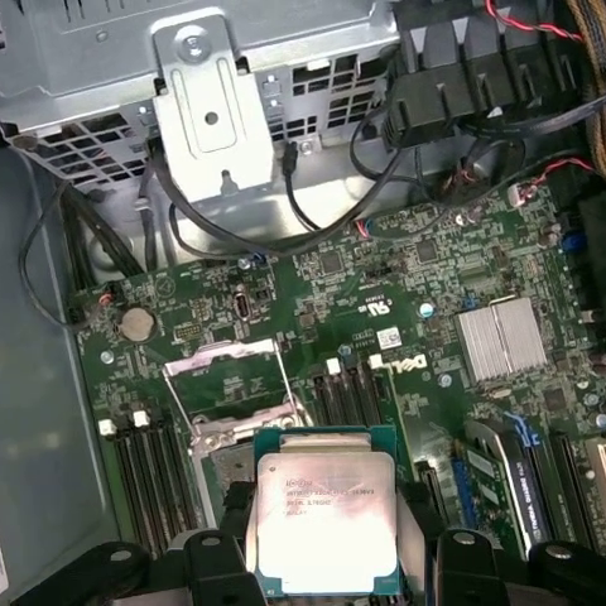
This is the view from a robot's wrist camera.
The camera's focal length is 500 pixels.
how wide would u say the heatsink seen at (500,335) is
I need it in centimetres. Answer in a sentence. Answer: The real width of the heatsink seen at (500,335) is roughly 4.5 centimetres.
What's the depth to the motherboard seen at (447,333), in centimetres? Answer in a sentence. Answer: The depth of the motherboard seen at (447,333) is 30.3 centimetres.
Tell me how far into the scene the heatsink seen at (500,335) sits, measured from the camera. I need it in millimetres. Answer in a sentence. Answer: The distance from the camera to the heatsink seen at (500,335) is 295 millimetres.
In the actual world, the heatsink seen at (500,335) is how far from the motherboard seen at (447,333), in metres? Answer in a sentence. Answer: From the heatsink seen at (500,335) to the motherboard seen at (447,333) it is 0.030 metres.
